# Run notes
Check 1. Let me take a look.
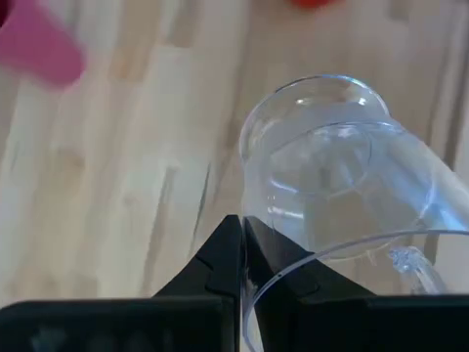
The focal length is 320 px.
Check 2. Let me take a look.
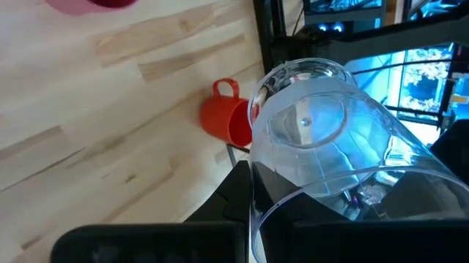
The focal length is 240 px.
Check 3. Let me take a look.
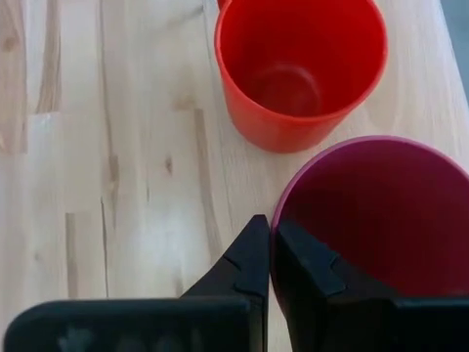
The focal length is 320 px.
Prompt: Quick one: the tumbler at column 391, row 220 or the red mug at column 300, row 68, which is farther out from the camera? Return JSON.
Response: {"estimate": "red mug"}

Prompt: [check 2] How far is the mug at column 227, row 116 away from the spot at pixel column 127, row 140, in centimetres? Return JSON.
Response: {"estimate_cm": 16.4}

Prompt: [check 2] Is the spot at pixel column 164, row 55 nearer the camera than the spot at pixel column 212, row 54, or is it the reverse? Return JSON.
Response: {"estimate": "spot at pixel column 164, row 55"}

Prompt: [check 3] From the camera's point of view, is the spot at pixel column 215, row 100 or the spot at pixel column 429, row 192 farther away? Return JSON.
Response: {"estimate": "spot at pixel column 215, row 100"}

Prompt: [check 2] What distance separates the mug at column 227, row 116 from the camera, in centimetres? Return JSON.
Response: {"estimate_cm": 39.3}

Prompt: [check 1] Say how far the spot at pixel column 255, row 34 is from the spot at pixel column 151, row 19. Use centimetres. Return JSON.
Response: {"estimate_cm": 11.5}

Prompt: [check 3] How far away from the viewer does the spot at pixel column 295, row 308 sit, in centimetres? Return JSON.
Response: {"estimate_cm": 8.1}

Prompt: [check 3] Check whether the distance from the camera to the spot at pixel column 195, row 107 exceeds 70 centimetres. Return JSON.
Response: {"estimate": false}

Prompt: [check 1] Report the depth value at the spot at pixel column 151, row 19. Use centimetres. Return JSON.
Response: {"estimate_cm": 34.3}

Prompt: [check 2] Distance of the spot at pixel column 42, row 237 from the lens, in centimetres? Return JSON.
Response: {"estimate_cm": 32.1}

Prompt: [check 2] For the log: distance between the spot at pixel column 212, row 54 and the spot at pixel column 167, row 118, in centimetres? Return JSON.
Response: {"estimate_cm": 15.0}

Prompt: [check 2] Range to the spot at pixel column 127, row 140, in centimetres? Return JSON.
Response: {"estimate_cm": 37.5}

